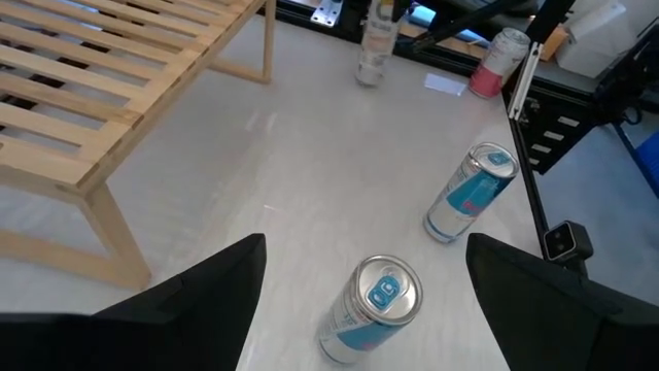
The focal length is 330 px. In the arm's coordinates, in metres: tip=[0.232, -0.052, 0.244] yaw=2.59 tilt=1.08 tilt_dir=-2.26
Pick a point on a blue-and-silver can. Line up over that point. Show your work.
Blue-and-silver can: pixel (488, 169)
Where the gripper would land: below the picture
Offset right in the picture: about 0.177 m
Offset up in the picture: about 0.177 m
Picture right, in the arm's axes = (cos(yaw), sin(yaw)) = (cos(2.59), sin(2.59)) = (-0.852, 0.524)
Picture up, in the arm's axes = (-sin(yaw), cos(yaw)) = (-0.524, -0.852)
Move = offset right * picture right + offset up * picture up = 0.177 * (-0.852, 0.524) + 0.177 * (-0.524, -0.852) = (-0.244, -0.058) m
New position = tip + move = (0.232, -0.052) + (-0.244, -0.058) = (-0.012, -0.110) m
Distance to move = sqrt((-0.244)^2 + (-0.058)^2) = 0.251 m
Lined up before the move (within 0.02 m)? 0.251 >= 0.02, so no
